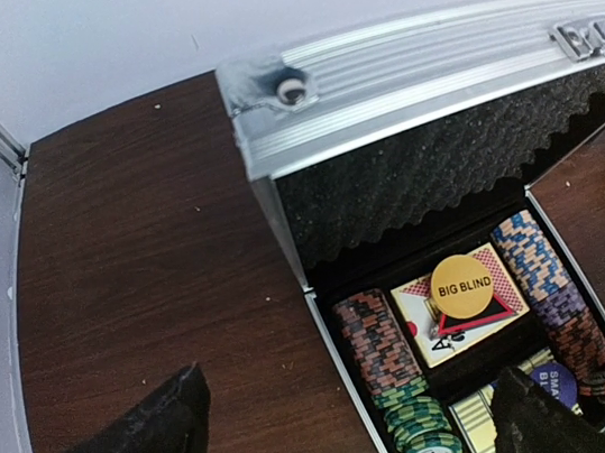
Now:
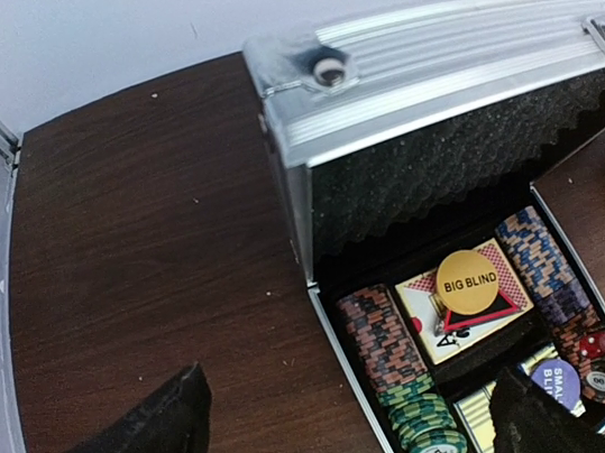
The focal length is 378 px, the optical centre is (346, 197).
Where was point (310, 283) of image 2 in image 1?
[306, 288]
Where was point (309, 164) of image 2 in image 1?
[272, 176]
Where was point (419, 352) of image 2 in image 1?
[413, 356]
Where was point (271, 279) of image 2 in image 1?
[270, 285]
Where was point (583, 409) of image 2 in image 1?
[580, 412]
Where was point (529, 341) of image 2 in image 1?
[525, 344]
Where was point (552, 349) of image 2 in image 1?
[548, 352]
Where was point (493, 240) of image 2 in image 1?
[488, 244]
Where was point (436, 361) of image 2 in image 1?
[431, 364]
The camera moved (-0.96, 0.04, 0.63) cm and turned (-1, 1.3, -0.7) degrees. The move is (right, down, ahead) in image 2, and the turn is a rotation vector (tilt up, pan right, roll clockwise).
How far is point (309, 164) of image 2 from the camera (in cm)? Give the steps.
Match in image 1: (272, 176)
Lens distortion: small
Corrected for the turn = (272, 176) rotated by (1, -1.3, 0.7) degrees = (263, 168)
Parallax in x = 263 − 309 = -46 px
Pixels from centre = 263 − 346 = -83 px
Depth = (focal length × move right − pixels from centre × move ahead) / parallax = (378 × (-0.96) − (-83) × 0.63) / (-46) = (-362.88 − (-52.29)) / (-46) = -310.59 / (-46) = 6.8 cm
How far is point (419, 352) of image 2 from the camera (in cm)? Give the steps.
Match in image 1: (413, 356)
Lens distortion: too large to triangulate
Depth by eye ≈ 24.5 cm
